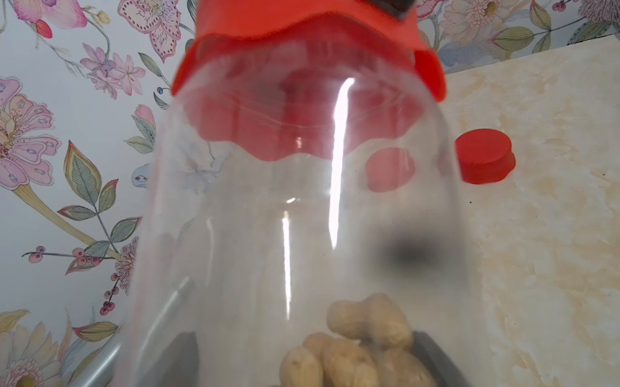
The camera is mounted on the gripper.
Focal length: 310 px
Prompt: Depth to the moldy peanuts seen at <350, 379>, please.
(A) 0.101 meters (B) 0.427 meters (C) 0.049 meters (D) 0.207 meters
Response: (C)

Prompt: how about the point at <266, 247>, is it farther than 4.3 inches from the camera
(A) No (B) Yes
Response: (A)

